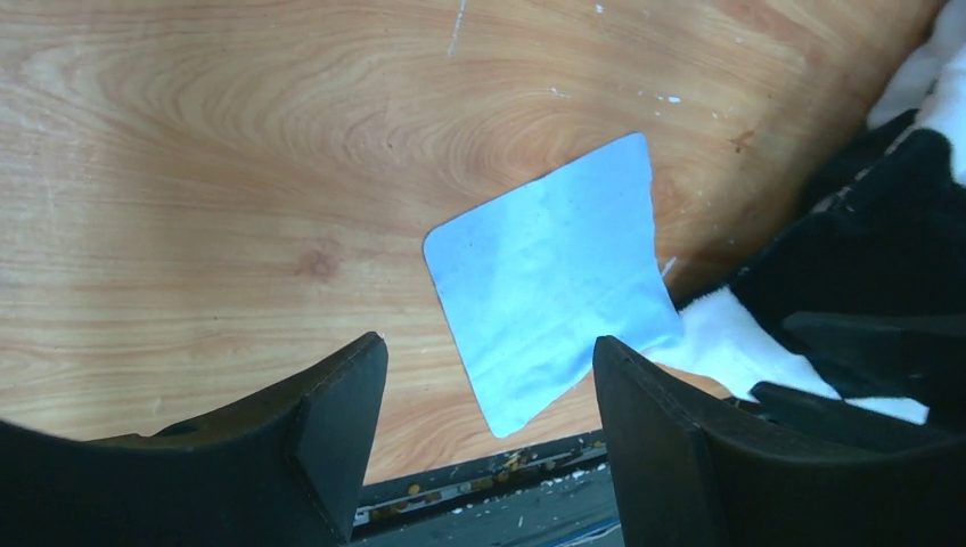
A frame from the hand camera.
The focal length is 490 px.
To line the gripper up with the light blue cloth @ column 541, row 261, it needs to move 24 mm to the right.
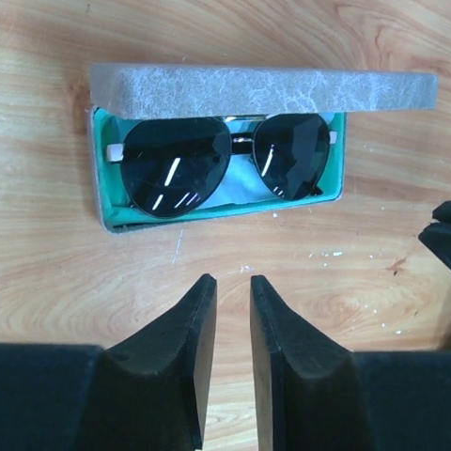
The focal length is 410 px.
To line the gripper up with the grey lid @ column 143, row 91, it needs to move 30 mm to the left.
